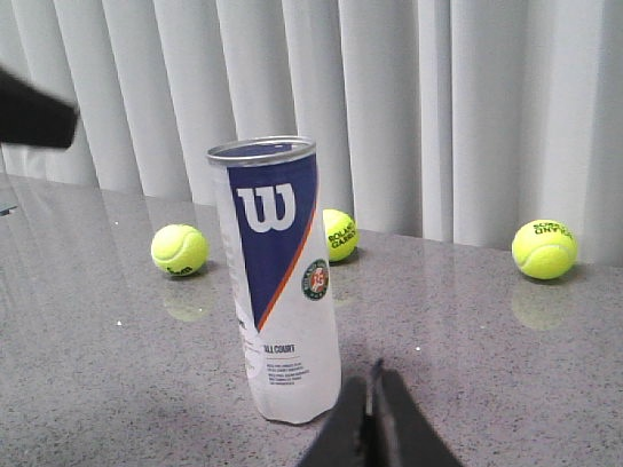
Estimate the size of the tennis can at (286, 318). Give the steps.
True size ≈ 21.0 cm
Opposite edges: (259, 139), (303, 422)
Size in the image = √((303 − 259)² + (422 − 139)²) = 286 px
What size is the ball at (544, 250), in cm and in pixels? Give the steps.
True size ≈ 6.6 cm
Opposite edges: (512, 250), (576, 250)
Size in the image = 576 − 512 = 64 px
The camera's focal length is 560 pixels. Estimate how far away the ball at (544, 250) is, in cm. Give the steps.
Depth = focal length × true size ÷ size in the image = 560 × 6.6 ÷ 64 = 57.8 cm
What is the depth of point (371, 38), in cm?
70.4
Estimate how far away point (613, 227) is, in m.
0.65
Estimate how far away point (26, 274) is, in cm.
76.8
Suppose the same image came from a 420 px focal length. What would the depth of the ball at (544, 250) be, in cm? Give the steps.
Depth = focal length × true size ÷ size in the image = 420 × 6.6 ÷ 64 = 43.3 cm
